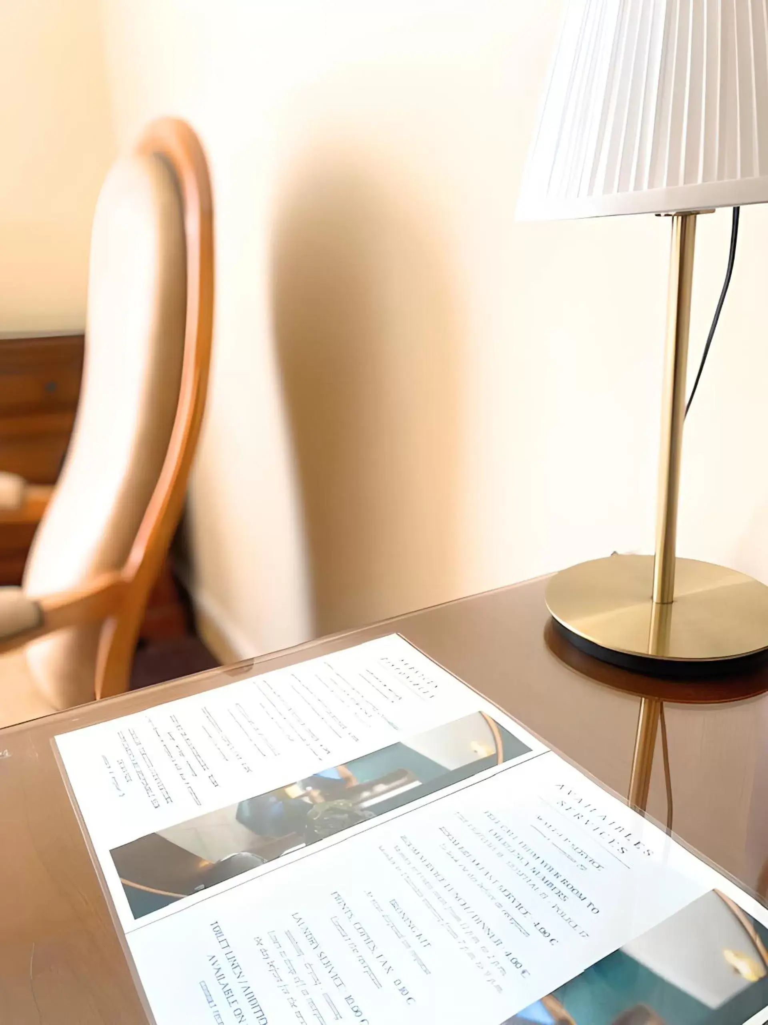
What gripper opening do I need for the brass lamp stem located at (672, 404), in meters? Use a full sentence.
The real width of the brass lamp stem located at (672, 404) is roughly 0.014 meters.

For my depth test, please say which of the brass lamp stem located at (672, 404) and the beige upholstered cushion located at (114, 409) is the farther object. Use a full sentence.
Between the beige upholstered cushion located at (114, 409) and the brass lamp stem located at (672, 404), the one that lies farther from the camera is the beige upholstered cushion.

